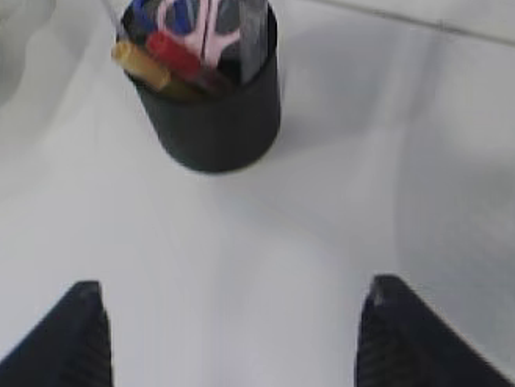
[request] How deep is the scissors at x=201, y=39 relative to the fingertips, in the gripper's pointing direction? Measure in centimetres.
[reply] 28.5
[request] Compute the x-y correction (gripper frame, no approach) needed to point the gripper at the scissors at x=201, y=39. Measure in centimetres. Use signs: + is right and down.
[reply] [-1.0, 4.4]
